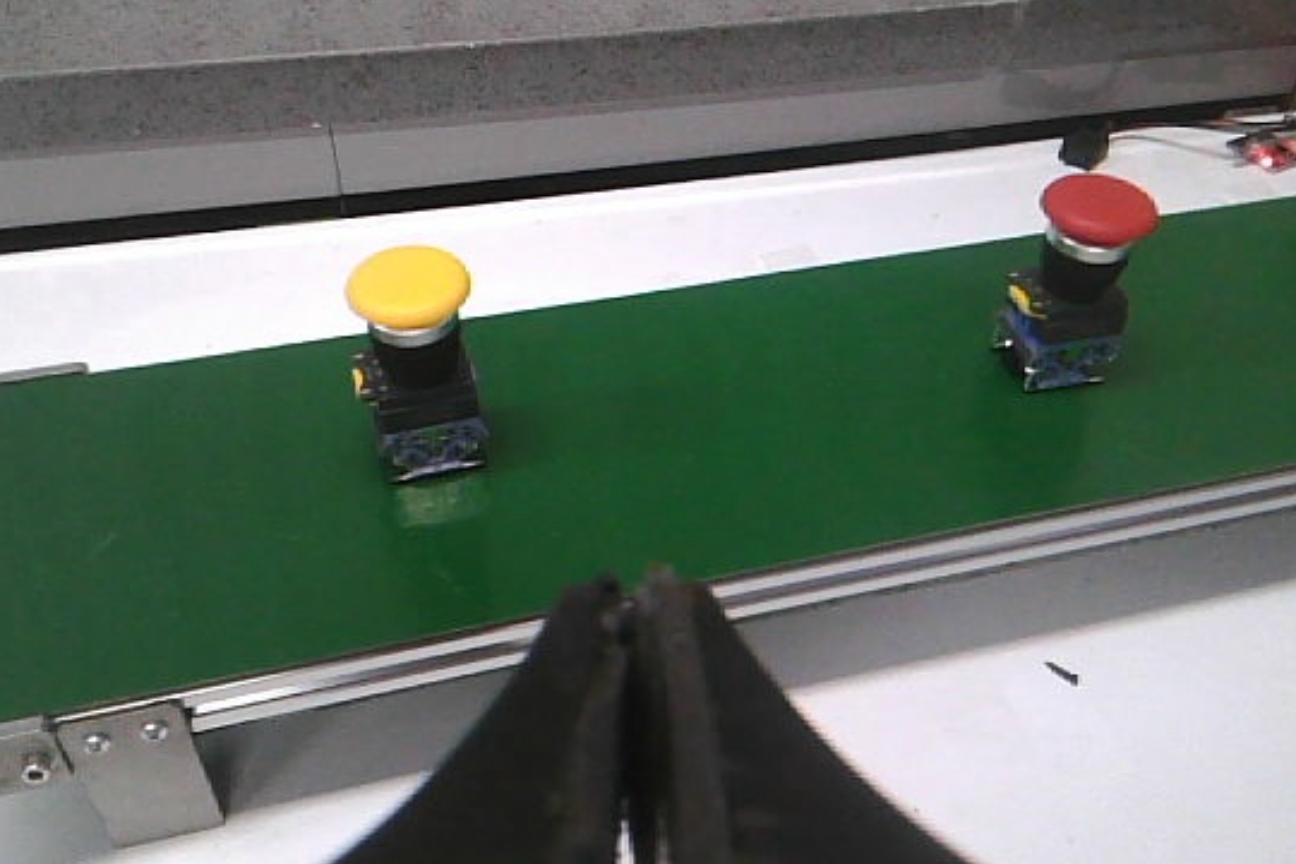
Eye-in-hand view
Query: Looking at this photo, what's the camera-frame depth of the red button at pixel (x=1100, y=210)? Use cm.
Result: 39.8 cm
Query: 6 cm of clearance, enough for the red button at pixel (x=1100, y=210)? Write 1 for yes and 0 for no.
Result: 1
